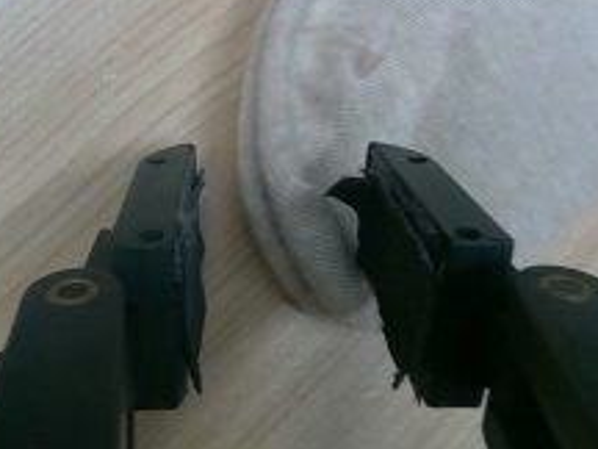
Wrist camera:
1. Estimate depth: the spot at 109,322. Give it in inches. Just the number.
2.6
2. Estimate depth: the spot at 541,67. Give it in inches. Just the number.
5.0
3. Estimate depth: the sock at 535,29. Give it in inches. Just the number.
4.9
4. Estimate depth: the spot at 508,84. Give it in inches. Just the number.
5.0
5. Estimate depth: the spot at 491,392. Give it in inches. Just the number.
3.2
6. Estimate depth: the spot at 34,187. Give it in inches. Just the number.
4.0
